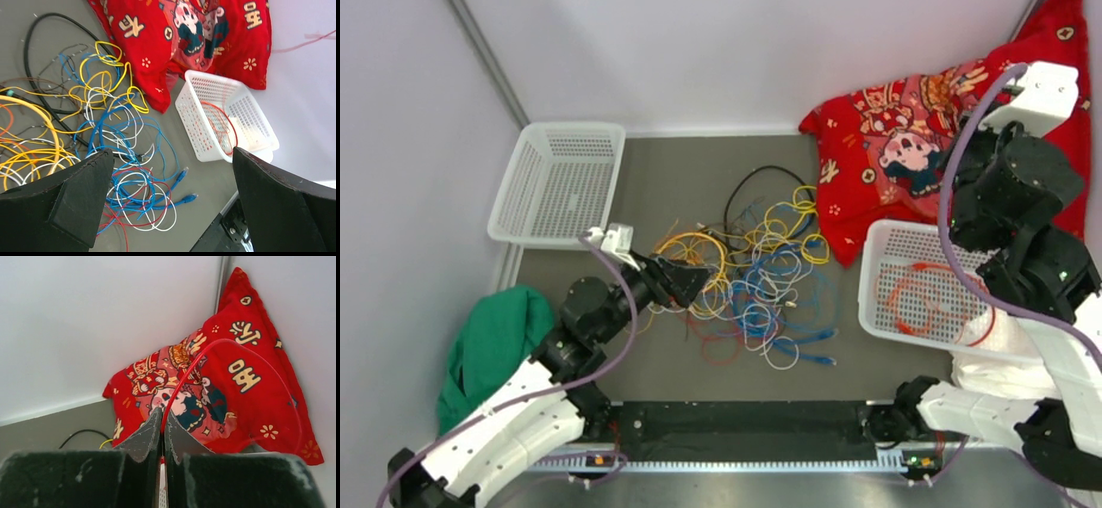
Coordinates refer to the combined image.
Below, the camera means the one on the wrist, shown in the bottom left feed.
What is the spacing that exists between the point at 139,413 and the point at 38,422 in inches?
16.62

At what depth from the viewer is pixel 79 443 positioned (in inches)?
26.73

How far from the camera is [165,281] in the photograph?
587 millimetres

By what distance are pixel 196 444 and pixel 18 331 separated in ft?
2.183

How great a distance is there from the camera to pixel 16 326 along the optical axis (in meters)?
0.555

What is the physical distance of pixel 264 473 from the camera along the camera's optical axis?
0.033 m

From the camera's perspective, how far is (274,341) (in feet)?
1.621

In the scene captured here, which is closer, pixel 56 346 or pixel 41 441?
pixel 56 346

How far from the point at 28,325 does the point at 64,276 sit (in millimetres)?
175

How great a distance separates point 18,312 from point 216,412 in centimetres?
59.4

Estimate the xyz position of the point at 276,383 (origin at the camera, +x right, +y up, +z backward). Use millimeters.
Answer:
(245, 1, -459)

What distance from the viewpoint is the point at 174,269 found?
1.879 ft

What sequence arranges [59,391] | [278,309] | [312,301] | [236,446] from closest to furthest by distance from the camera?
[312,301]
[278,309]
[236,446]
[59,391]

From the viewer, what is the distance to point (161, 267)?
1.833 feet

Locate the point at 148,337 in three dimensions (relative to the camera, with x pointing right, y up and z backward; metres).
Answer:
(-0.067, 0.158, -0.705)

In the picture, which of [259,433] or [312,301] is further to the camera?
[259,433]

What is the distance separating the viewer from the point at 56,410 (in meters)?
0.776
